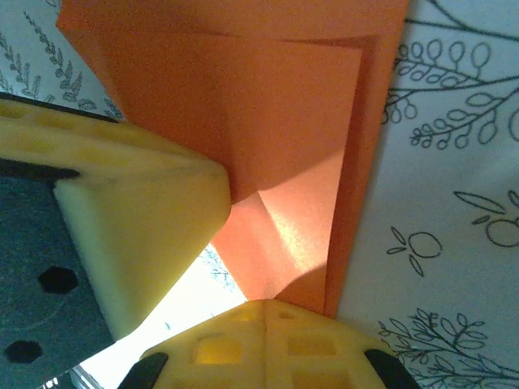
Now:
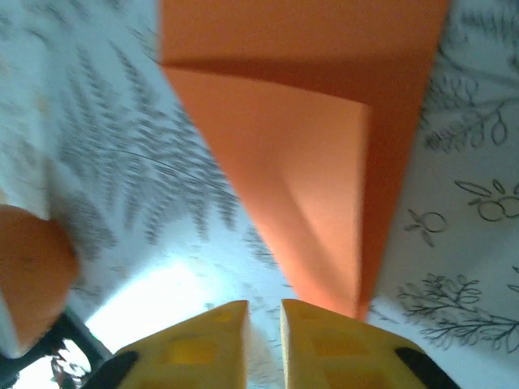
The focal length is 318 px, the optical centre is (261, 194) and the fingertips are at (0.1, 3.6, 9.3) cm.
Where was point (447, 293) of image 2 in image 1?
[441, 335]
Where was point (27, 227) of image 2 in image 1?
out of view
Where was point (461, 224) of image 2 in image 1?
[463, 250]
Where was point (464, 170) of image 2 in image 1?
[468, 177]
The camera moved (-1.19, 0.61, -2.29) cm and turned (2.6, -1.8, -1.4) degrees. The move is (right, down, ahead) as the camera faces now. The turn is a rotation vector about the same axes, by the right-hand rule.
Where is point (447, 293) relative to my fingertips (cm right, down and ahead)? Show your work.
In image 1: (441, 335)
Lens distortion: small
Without the rotation = (441, 335) rotated by (-2.6, 1.8, 1.4) degrees = (455, 360)
Shift in y = 360 − 293 = 67 px
Pixels from centre = 360 − 194 = 166 px
Depth = (focal length × move down − pixels from centre × move ahead) / shift = (318 × 0.61 − 166 × (-2.29)) / 67 = (193.98 − (-380.14)) / 67 = 574.12 / 67 = 8.6 cm
Right of the camera = (x − centre x) × depth / focal length = (447 − 261) × 8.6 / 318 = 5.0 cm
Down from the camera = (y − centre y) × depth / focal length = (293 − 194) × 8.6 / 318 = 2.7 cm
From the fingertips = (right, down, depth) − fingertips = (5.0, 2.7, 8.6) − (0.1, 3.6, 9.3) = (4.9, -0.9, -0.7) cm
Would closing now pinch that exact spot? maybe
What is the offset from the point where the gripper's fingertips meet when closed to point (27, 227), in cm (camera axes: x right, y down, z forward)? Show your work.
In image 1: out of view, so can't triangulate
Depth by eye ≈ 21.8 cm
Right of the camera ≈ -16.3 cm
Down from the camera ≈ 2.3 cm
From the fingertips = (right, down, depth) − fingertips = (-16.3, 2.3, 21.8) − (0.1, 3.6, 9.3) = (-16.4, -1.3, 12.5) cm
Would closing now pinch that exact spot? no
